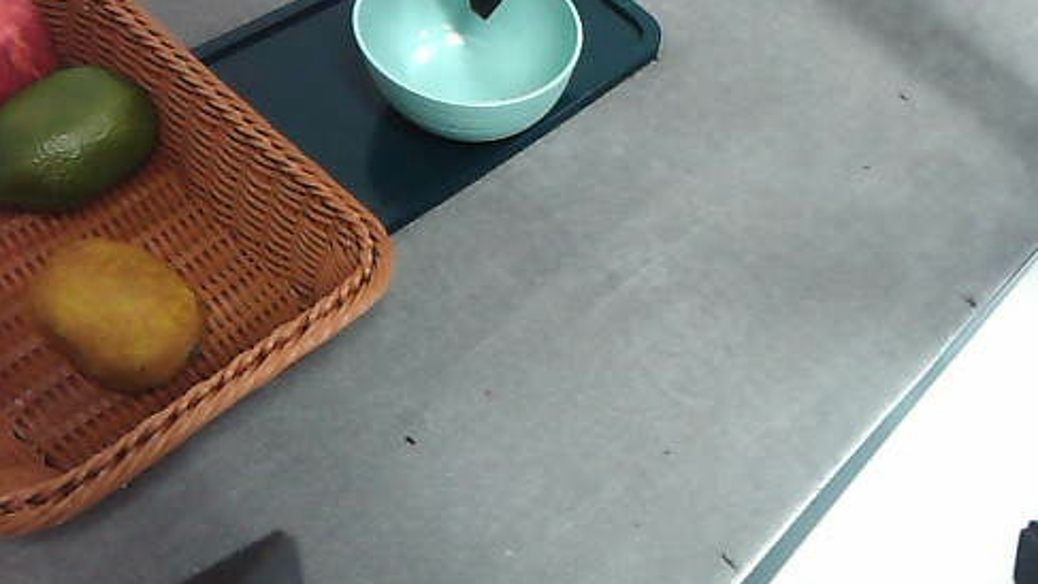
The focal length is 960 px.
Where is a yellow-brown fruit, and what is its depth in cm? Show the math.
Position in the image: (116, 312)
Opposite edges: (60, 252), (179, 371)
Apparent size = √((179 − 60)² + (371 − 252)²) = 168 px
Actual size ≈ 6.8 cm
Depth = focal length × actual size ÷ apparent size = 960 × 6.8 ÷ 168 = 38.9 cm
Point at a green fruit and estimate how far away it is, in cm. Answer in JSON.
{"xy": [67, 139], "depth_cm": 43.9}
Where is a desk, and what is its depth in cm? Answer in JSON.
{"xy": [670, 339], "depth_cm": 50.3}
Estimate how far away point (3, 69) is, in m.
0.445
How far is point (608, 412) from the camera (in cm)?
47.4
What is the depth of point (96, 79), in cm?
45.5
